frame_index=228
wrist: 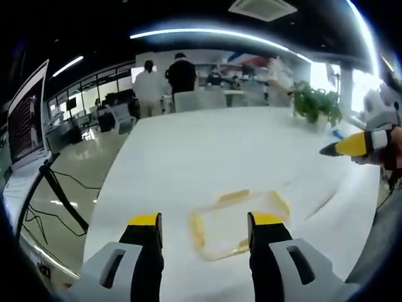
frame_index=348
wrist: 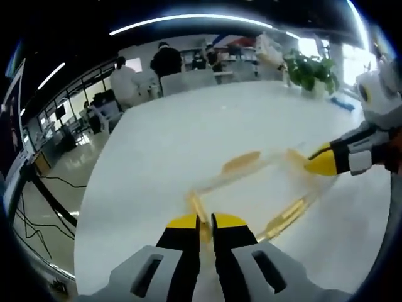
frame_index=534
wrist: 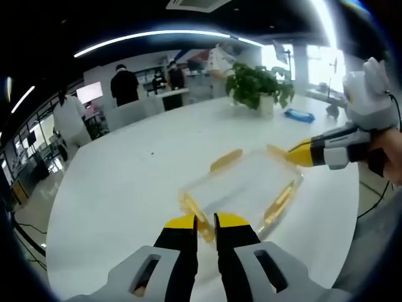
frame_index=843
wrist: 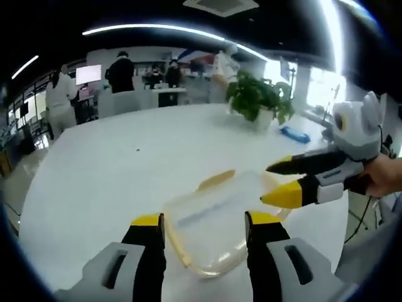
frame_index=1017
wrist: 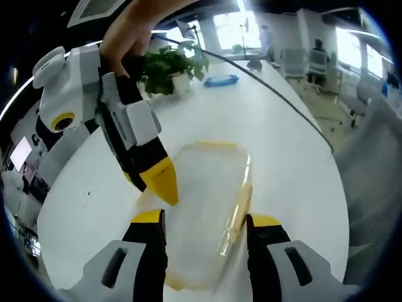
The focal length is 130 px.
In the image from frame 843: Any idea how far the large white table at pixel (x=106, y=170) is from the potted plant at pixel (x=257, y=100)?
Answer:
About 62.9 centimetres
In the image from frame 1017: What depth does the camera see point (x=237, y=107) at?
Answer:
About 39.8 centimetres
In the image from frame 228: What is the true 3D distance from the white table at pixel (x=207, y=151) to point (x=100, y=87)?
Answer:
About 423.6 centimetres
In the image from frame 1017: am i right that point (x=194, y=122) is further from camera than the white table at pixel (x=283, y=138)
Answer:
Yes
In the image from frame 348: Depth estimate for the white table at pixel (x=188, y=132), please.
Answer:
About 34.0 centimetres
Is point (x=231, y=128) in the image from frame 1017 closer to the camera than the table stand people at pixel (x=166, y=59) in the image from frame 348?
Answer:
Yes
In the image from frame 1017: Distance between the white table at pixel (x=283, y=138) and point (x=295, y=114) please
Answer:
About 13.3 centimetres
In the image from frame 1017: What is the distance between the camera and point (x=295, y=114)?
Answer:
About 30.7 centimetres
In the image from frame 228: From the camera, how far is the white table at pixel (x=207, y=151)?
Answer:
About 44.0 centimetres
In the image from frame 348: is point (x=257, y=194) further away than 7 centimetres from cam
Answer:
Yes
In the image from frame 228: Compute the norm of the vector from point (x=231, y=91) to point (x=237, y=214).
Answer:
About 279.3 centimetres
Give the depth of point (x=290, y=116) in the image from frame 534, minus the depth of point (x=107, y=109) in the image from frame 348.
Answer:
-193.7 centimetres
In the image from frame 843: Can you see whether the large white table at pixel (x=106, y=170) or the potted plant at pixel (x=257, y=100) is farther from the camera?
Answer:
The potted plant
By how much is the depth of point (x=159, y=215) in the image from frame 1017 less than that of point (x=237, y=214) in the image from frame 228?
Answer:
13.1 centimetres
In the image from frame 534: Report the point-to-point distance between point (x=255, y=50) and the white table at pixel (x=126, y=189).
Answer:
About 508.6 centimetres
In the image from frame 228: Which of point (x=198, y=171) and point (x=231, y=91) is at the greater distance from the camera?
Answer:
Point (x=231, y=91)
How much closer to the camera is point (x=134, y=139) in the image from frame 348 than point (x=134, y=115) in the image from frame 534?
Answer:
48.1 centimetres
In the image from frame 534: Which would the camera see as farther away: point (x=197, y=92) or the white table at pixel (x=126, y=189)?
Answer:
Point (x=197, y=92)
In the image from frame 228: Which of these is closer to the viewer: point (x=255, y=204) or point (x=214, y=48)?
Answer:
Point (x=255, y=204)
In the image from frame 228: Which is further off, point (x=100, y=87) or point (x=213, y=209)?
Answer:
Point (x=100, y=87)
